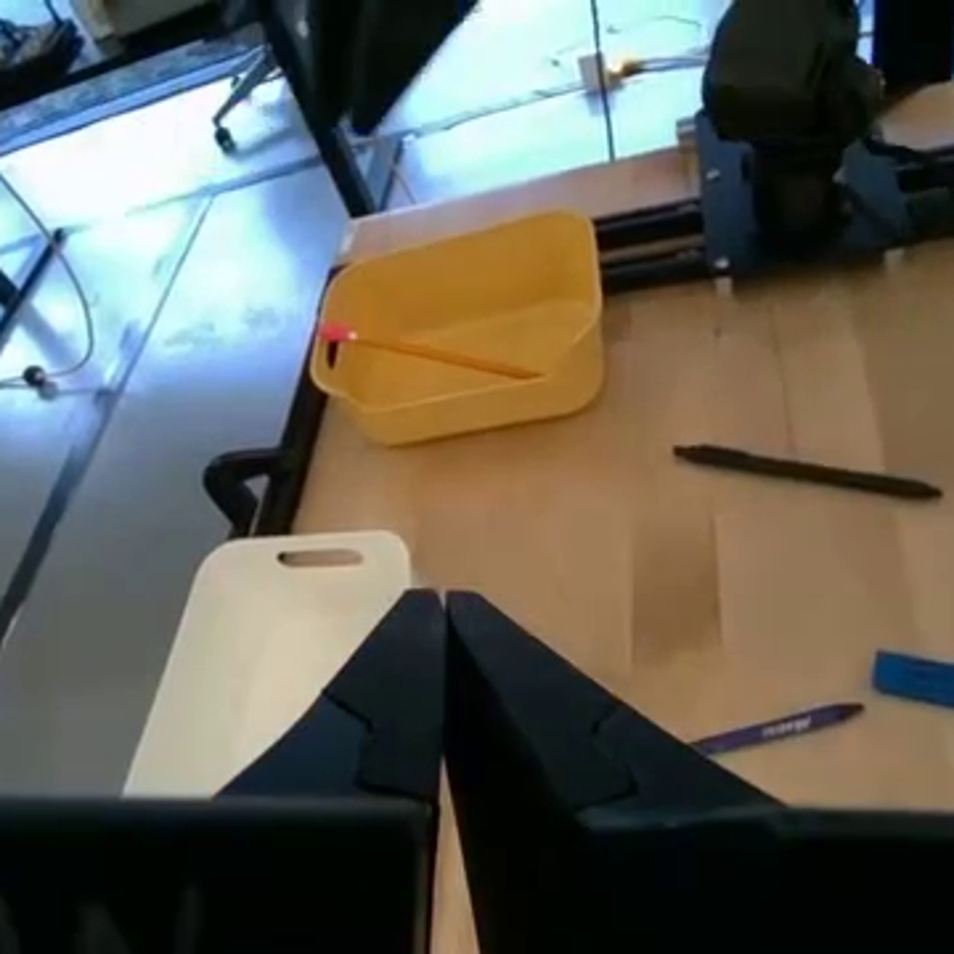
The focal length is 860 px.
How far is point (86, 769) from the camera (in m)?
1.604
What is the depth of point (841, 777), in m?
0.401
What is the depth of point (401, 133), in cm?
262.3
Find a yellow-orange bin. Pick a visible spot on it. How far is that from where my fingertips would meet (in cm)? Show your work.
Where the fingertips would meet: at (444, 635), depth ≈ 11.0 cm
Yellow-orange bin: at (465, 329), depth ≈ 68.8 cm
Ahead = object depth - fingertip depth = 68.8 - 11.0 = 57.8 cm
Right of the fingertips ≈ 7.0 cm
Down from the fingertips ≈ -14.3 cm
Total distance = √(ahead² + right² + down²) = √(57.8² + 7.0² + (-14.3)²) = 60.0 cm
